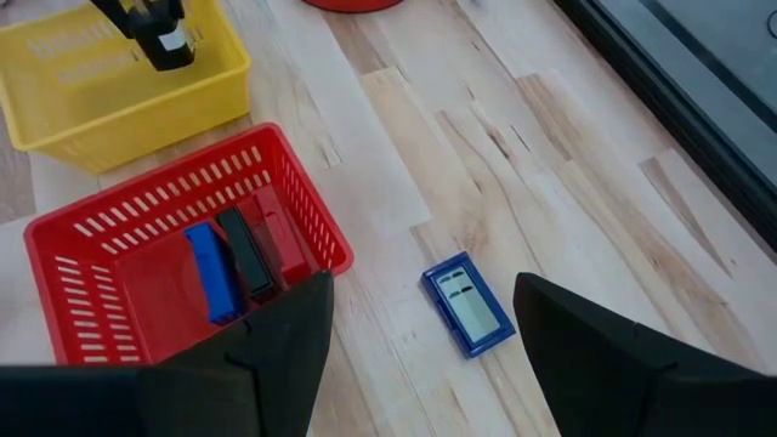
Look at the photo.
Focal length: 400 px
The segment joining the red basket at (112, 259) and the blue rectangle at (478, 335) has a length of 25 cm.
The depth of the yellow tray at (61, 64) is 31 cm.
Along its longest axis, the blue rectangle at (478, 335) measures 6 cm.
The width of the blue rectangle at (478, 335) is 4 cm.
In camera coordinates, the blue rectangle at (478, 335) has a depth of 25 cm.
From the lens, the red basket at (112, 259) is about 26 cm away.
